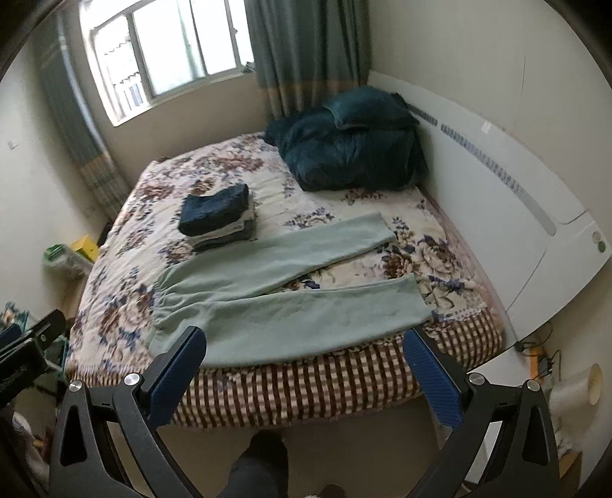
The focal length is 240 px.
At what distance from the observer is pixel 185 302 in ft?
2.35

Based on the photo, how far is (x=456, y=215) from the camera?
847 mm

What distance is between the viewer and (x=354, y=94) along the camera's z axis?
1.03 m

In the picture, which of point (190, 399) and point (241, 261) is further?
point (241, 261)

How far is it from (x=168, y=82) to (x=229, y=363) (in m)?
2.15

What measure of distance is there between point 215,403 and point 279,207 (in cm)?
79.0

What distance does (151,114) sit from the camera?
1.36 metres

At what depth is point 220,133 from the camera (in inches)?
64.78

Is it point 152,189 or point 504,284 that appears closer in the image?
point 504,284

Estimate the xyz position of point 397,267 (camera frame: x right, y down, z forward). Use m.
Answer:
(0.316, 0.023, 0.748)

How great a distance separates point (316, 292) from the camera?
710mm

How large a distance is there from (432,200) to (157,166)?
1899 mm

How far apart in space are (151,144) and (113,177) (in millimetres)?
523

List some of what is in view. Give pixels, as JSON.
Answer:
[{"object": "white headboard", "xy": [516, 215]}]

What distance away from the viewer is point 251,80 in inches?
53.49

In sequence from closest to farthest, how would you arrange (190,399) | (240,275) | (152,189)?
(190,399) < (240,275) < (152,189)

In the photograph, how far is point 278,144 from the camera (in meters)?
1.27

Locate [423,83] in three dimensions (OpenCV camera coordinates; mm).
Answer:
(615, -908, 840)
